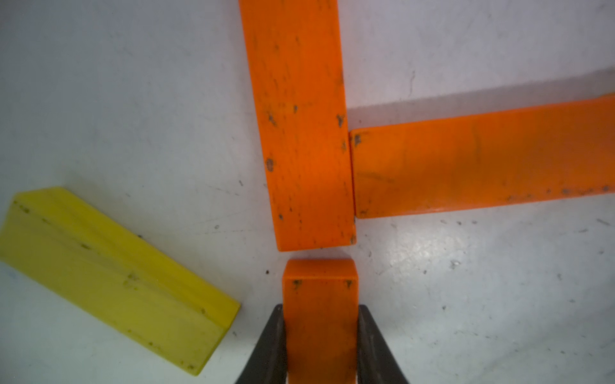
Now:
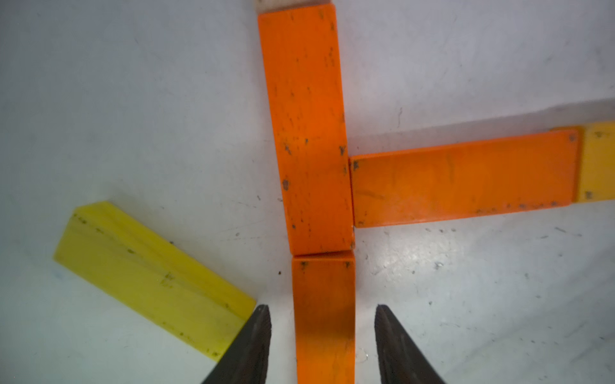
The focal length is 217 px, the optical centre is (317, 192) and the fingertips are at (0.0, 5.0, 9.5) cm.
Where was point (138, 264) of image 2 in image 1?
[94, 262]
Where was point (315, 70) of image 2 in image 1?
[306, 14]
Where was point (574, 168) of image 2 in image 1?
out of view
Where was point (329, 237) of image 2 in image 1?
[324, 230]
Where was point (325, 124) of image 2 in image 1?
[318, 87]
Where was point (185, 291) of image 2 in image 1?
[152, 293]
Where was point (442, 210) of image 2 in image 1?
[464, 197]
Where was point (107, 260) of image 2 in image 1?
[57, 257]
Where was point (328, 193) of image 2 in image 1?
[322, 176]
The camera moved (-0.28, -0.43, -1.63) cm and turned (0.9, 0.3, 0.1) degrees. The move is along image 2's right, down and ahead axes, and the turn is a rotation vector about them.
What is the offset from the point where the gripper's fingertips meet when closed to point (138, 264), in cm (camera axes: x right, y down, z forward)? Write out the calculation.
In image 1: (94, 262)
Lens distortion: small
Without the rotation = (94, 262) rotated by (-0.9, -0.3, -0.1) degrees = (91, 267)
Disparity in x = 91 − 138 = -47 px
Pixels from centre = 91 − 317 = -226 px
Depth = (focal length × move right − pixels from centre × move ahead) / disparity = (217 × (-0.28) − (-226) × (-1.63)) / (-47) = (-60.76 − 368.38) / (-47) = -429.14 / (-47) = 9.1 cm
Right of the camera = (x − centre x) × depth / focal length = (138 − 317) × 9.1 / 217 = -7.5 cm
Down from the camera = (y − centre y) × depth / focal length = (264 − 192) × 9.1 / 217 = 3.0 cm
From the fingertips = (right, down, depth) − fingertips = (-7.5, 3.0, 9.1) − (0.0, 5.0, 9.5) = (-7.5, -2.0, -0.4) cm
Is that point where the fingertips would close? no
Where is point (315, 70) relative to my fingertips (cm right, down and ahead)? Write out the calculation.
In image 1: (306, 14)
Lens distortion: small
Without the rotation = (306, 14) rotated by (-0.9, -0.3, -0.1) degrees = (305, 20)
Disparity in y = 20 − 70 = -50 px
Pixels from centre = 20 − 192 = -172 px
Depth = (focal length × move down − pixels from centre × move ahead) / disparity = (217 × (-0.43) − (-172) × (-1.63)) / (-50) = (-93.31 − 280.36) / (-50) = -373.67 / (-50) = 7.5 cm
Right of the camera ≈ -0.1 cm
Down from the camera ≈ -4.0 cm
From the fingertips = (right, down, depth) − fingertips = (-0.1, -4.0, 7.5) − (0.0, 5.0, 9.5) = (-0.1, -9.0, -2.0) cm
Is that point where the fingertips would close? no
